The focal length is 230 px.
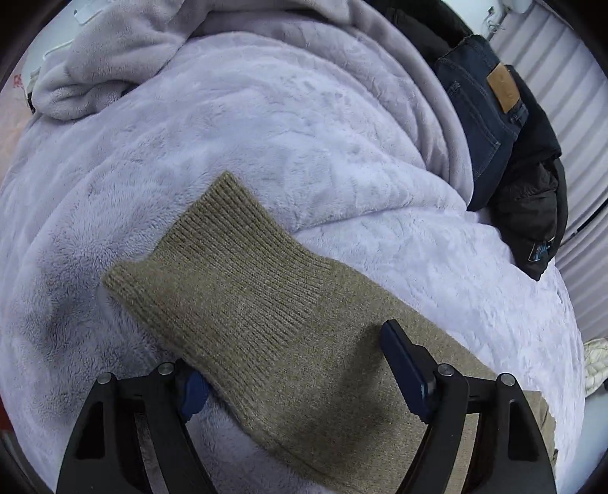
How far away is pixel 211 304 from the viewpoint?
8.4 centimetres

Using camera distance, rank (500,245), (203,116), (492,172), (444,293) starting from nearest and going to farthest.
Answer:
(203,116), (444,293), (492,172), (500,245)

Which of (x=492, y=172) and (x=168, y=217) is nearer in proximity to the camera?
(x=168, y=217)

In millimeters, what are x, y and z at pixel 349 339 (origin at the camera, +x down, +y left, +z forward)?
(37, -21, 104)

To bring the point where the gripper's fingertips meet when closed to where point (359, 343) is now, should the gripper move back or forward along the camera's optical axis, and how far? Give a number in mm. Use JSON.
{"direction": "back", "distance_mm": 26}

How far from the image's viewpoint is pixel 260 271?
0.101 metres

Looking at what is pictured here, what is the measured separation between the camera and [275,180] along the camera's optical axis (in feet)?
0.344

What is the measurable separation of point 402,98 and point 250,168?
21.0 centimetres

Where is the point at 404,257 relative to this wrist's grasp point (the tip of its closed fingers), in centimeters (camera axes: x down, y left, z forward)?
(-3.6, -6.9, 2.4)

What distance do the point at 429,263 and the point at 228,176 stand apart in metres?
0.155

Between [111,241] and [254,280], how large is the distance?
2.55 inches

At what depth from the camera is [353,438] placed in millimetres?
81

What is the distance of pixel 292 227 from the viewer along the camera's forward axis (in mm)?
119

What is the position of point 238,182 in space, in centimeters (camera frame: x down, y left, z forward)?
(-3.3, 2.9, 9.4)

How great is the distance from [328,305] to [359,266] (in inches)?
1.36

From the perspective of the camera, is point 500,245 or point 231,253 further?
point 500,245

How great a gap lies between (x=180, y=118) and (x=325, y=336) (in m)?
0.128

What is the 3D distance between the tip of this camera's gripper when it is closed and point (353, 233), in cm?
6.0

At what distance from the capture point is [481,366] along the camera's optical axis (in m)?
0.128

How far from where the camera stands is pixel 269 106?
0.108 meters

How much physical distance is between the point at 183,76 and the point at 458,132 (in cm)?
31.8

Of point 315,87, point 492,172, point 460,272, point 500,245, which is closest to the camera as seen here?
point 315,87

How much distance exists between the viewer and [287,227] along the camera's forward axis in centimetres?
11.7

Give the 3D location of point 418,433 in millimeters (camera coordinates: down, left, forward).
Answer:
(89, -58, 85)

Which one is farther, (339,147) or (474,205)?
(474,205)

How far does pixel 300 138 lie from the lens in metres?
0.114

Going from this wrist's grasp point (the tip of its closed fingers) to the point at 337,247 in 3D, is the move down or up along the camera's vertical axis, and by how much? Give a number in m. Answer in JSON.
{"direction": "up", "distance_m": 0.042}
